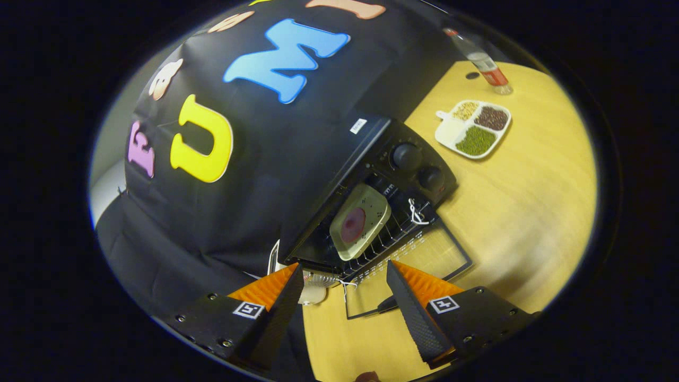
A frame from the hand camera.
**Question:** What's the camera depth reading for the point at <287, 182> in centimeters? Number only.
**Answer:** 51.3

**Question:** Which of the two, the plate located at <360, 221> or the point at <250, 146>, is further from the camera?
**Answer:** point at <250, 146>

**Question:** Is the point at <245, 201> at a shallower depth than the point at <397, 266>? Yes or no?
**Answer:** no

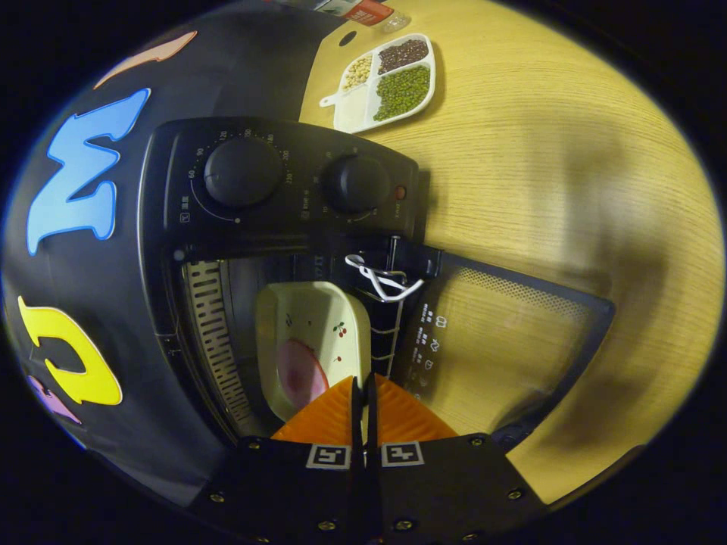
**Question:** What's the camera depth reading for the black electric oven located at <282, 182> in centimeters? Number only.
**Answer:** 10.6

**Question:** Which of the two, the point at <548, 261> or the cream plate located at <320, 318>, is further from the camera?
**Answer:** cream plate located at <320, 318>

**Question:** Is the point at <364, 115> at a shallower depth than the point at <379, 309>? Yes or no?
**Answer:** no

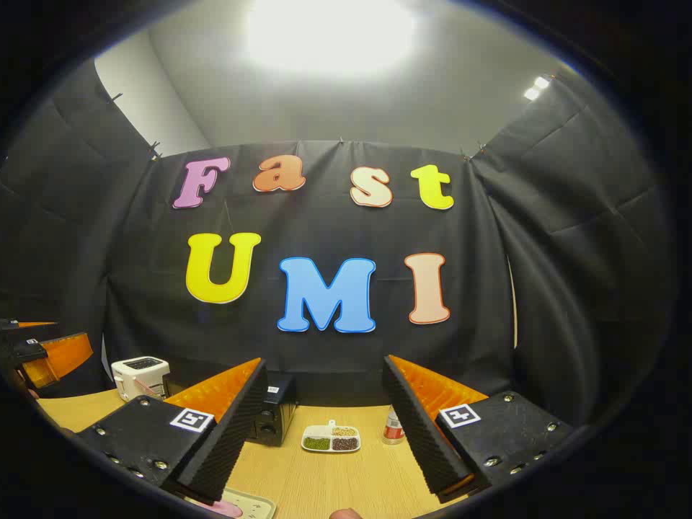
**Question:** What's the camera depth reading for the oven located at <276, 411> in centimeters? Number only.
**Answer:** 40.1

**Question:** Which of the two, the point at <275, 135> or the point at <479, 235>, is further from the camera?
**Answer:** point at <275, 135>

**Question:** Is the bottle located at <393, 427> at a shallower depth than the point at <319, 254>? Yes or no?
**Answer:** yes

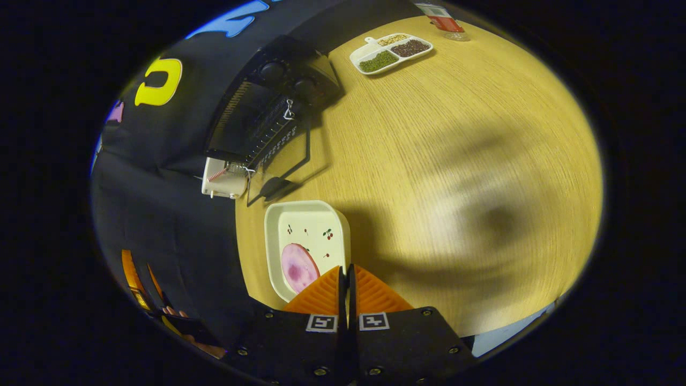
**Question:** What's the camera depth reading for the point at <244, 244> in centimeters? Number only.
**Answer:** 49.9

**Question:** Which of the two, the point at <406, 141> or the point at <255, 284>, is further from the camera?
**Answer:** point at <255, 284>

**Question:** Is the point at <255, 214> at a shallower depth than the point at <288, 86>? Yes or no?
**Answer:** no

